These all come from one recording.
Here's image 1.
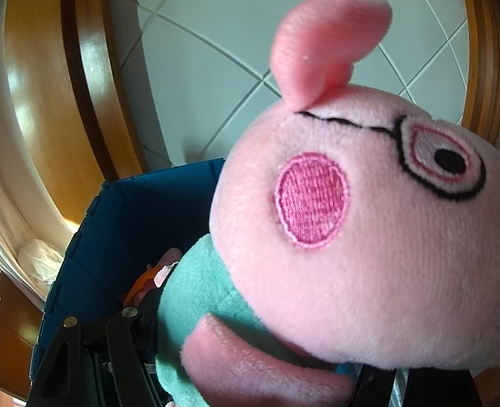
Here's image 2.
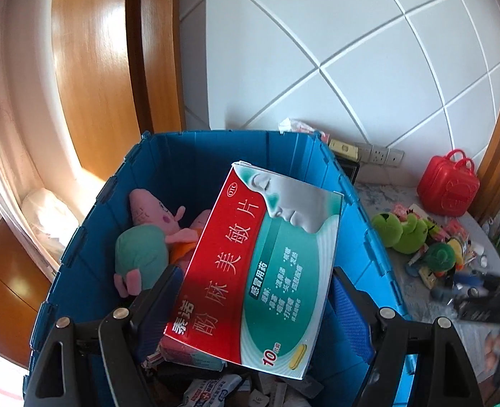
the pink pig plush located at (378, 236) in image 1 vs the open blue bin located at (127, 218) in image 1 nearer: The pink pig plush
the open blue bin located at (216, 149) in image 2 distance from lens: 0.505 meters
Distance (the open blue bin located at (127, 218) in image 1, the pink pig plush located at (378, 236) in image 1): 0.597 meters
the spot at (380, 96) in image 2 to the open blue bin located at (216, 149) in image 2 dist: 0.629 meters
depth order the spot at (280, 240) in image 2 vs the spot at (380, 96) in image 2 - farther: The spot at (380, 96) in image 2
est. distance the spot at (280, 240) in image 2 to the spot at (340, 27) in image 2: 0.746 meters
